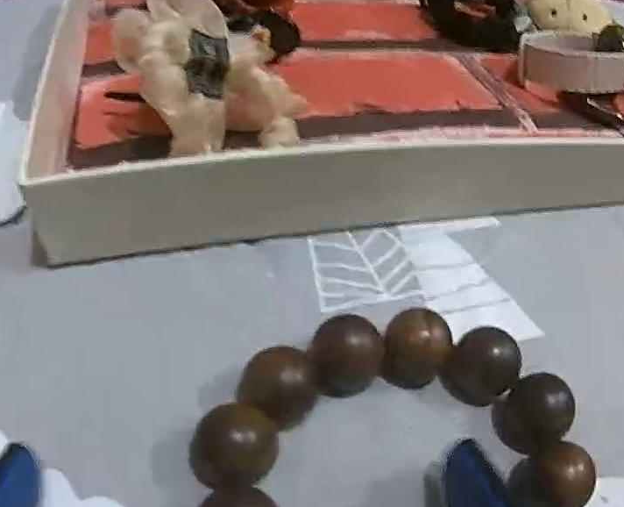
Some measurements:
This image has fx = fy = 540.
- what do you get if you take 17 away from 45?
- 45 minus 17 is 28.
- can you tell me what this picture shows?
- a brown beaded bracelet lies on a grey patterned surface in front of a cream tray with a red and dark lining that holds a few small accessories.
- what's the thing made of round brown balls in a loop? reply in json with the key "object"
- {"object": "beaded bracelet"}
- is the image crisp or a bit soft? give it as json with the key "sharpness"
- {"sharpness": "a bit soft"}
- distance from camera to pixel (592, 411)?
- ~0.138 metres.
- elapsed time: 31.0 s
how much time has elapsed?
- 31.0 seconds have elapsed.
